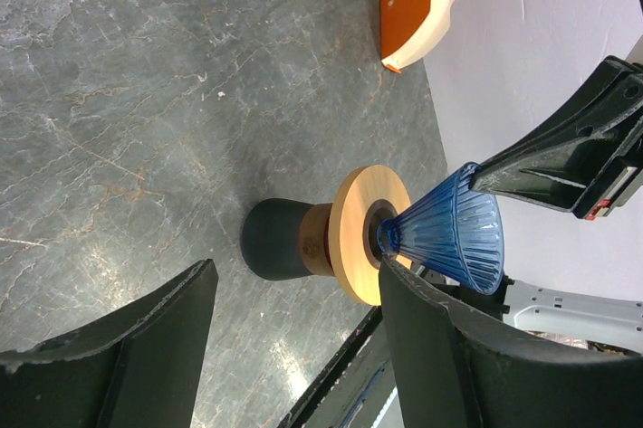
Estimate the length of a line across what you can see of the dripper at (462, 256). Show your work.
True size ~ 7.9 cm
Edge pixels: (422, 197), (488, 294)
Size in pixels = sqrt((488 - 422)**2 + (294 - 197)**2) = 117 px
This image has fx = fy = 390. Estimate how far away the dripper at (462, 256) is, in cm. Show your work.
Distance = focal length * true size / size in pixels = 390 * 7.9 / 117 = 26.3 cm
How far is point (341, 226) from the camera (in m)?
0.297
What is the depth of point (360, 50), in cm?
58.5
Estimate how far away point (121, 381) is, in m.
0.071
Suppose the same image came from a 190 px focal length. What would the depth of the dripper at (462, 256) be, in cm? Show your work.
Distance = focal length * true size / size in pixels = 190 * 7.9 / 117 = 12.8 cm
